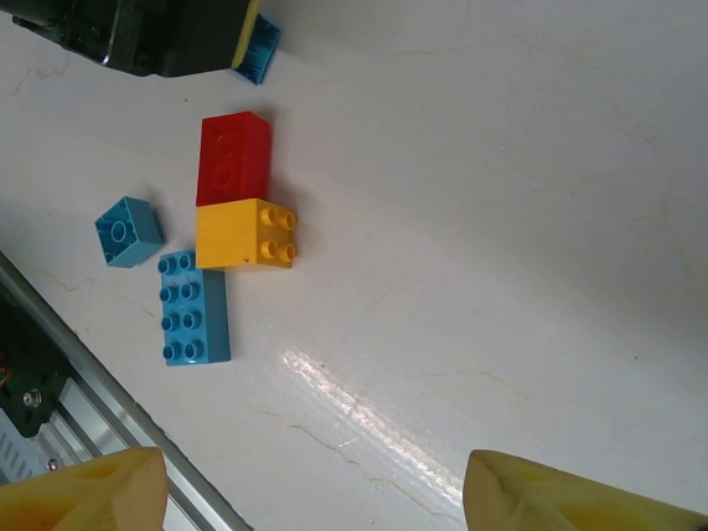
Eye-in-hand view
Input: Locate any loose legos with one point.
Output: (x=234, y=159)
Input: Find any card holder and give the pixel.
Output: I can't see the card holder here.
